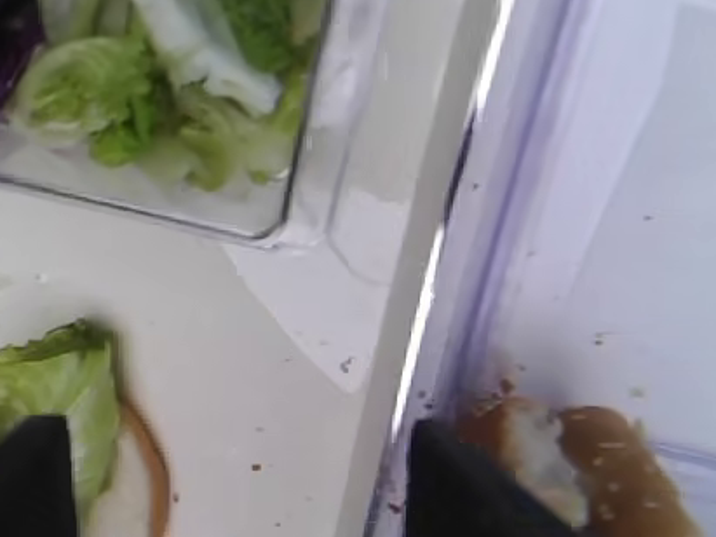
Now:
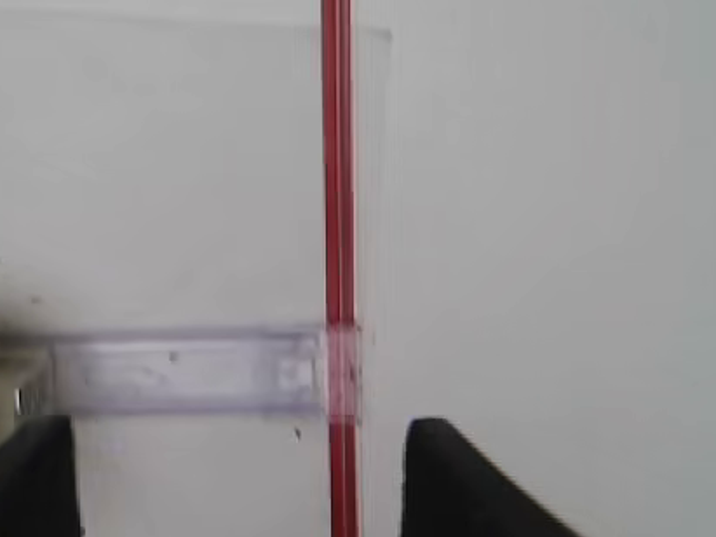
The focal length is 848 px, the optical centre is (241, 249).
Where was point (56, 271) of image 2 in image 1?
[684, 366]
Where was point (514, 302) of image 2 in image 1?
out of view
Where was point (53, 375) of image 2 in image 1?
hidden
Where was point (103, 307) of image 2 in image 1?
out of view
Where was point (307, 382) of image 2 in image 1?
out of view
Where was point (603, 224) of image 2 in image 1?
out of view
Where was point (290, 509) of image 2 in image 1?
out of view
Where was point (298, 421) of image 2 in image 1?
out of view
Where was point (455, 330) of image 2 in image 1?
out of view
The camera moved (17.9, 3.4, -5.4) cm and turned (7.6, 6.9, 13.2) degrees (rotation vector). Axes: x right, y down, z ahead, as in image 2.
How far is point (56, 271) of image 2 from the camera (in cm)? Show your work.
Match in image 1: (684, 366)
Lens distortion: small
With the camera's turn undone = (684, 366) rotated by (-7.6, -6.9, -13.2) degrees = (595, 382)
Disparity in x = 595 − 56 = 539 px
Pixels from centre = 595 − 241 = 354 px
Depth = (focal length × move right − pixels from centre × move ahead) ÷ disparity = (848 × 17.9 − 354 × (-5.4)) ÷ 539 = (15179.2 − (-1911.6)) ÷ 539 = 17090.8 ÷ 539 = 31.7 cm
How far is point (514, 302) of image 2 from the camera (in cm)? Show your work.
Match in image 1: out of view, so can't triangulate
Depth ≈ 31.2 cm
